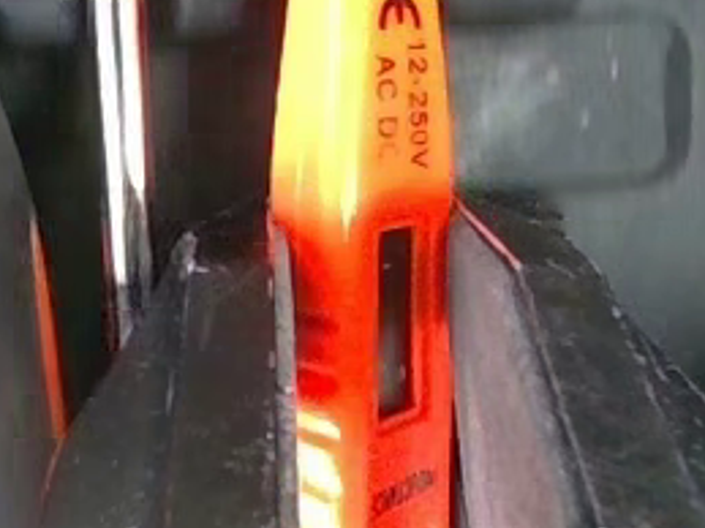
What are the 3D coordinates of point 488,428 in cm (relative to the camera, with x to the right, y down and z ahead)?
(1.0, 1.3, 8.6)

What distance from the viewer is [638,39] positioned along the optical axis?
11.1 centimetres

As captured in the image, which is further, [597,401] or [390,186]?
[390,186]

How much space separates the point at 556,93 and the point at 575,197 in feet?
0.04

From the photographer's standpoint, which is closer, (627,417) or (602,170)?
(627,417)

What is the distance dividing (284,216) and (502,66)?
0.03 m

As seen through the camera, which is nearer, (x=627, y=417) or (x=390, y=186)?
(x=627, y=417)

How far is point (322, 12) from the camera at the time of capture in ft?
0.29

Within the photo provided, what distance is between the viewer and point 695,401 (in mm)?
73

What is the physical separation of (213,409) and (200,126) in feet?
0.11

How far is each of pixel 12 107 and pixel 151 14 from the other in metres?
0.01

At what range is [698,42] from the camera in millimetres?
112

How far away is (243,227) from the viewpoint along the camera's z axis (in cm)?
9.3

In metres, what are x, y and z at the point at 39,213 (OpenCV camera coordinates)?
(-0.028, -0.005, 0.095)

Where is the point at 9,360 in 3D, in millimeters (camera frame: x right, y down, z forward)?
(-28, 8, 89)

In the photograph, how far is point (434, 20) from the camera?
0.306 ft

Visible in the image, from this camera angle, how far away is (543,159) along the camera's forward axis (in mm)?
112

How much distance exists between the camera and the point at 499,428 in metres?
0.08

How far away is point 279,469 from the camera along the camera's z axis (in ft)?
0.21

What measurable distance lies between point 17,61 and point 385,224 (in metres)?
0.04

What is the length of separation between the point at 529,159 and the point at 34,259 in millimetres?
51
